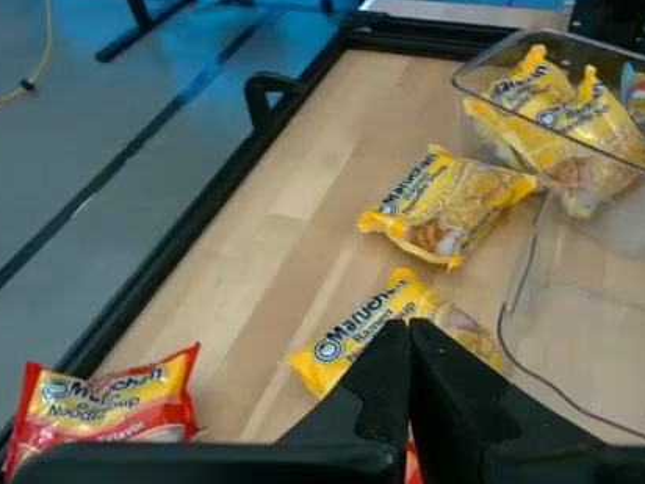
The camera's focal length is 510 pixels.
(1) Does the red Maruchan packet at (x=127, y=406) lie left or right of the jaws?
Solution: Left for the red Maruchan packet at (x=127, y=406).
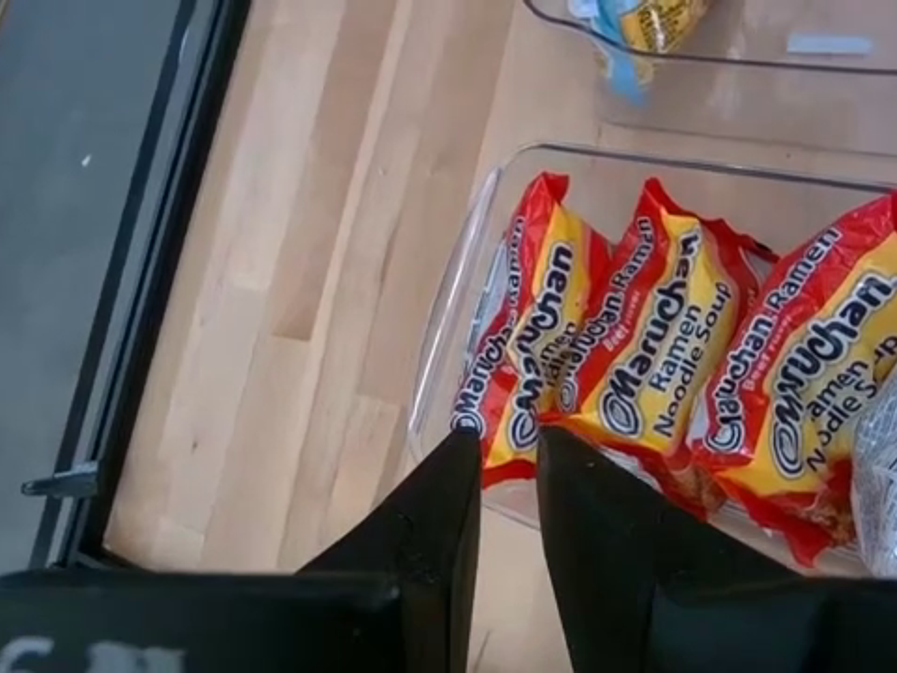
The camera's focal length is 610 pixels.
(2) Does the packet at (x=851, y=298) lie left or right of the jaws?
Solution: Right for the packet at (x=851, y=298).
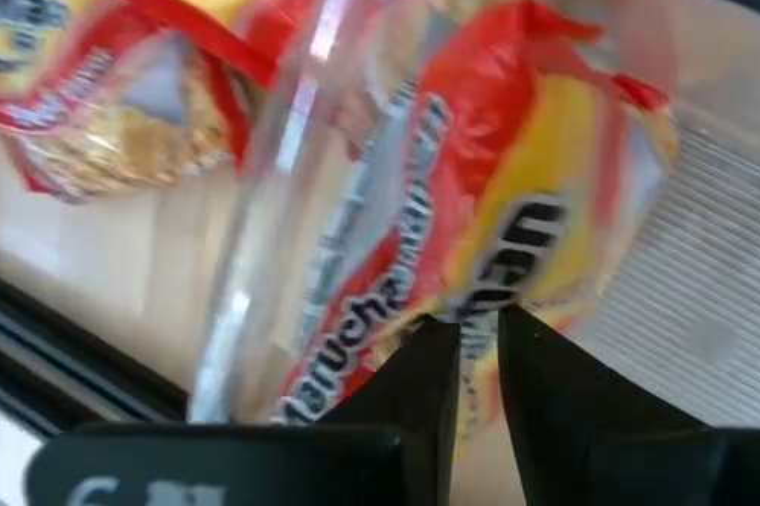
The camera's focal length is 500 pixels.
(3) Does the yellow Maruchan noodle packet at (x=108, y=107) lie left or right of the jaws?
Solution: Left for the yellow Maruchan noodle packet at (x=108, y=107).
